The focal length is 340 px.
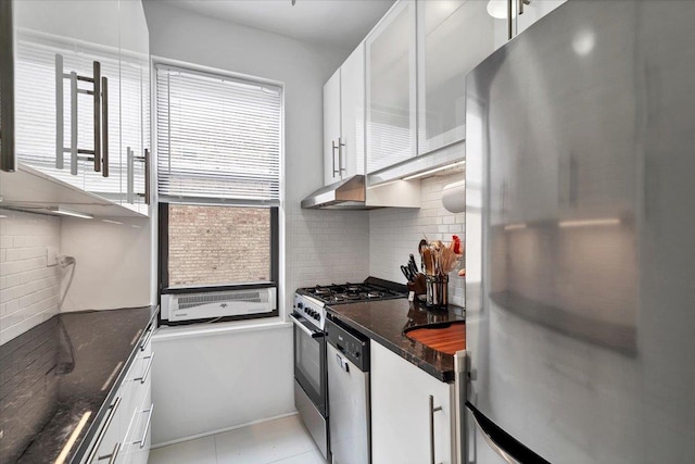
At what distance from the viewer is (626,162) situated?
545 mm

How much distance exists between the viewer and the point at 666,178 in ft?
1.65

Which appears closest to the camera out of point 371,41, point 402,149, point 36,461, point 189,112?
point 36,461

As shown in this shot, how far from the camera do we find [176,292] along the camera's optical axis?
252 centimetres

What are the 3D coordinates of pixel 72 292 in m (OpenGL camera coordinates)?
(-1.62, -0.36, -2.01)

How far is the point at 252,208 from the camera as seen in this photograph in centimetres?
279

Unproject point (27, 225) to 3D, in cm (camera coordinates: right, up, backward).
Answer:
(-152, 3, -162)

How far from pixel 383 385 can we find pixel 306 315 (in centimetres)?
103

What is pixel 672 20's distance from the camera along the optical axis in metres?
0.49

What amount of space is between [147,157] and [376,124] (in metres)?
1.29

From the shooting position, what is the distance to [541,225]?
69 cm

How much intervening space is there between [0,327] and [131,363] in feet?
1.93

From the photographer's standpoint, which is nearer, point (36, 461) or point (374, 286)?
point (36, 461)

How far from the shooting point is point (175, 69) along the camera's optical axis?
2.47 metres

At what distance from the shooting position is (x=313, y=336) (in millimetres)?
2137

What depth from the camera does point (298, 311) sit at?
260 cm

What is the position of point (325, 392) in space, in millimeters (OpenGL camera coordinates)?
(-133, -964, -2049)

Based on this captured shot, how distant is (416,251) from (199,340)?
1668 mm

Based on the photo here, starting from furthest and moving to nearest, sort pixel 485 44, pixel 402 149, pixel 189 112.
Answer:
pixel 189 112 > pixel 402 149 > pixel 485 44

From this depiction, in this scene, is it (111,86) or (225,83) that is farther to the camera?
(225,83)

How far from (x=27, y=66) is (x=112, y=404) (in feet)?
3.13

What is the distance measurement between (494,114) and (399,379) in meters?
1.02

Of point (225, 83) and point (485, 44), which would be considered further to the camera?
point (225, 83)
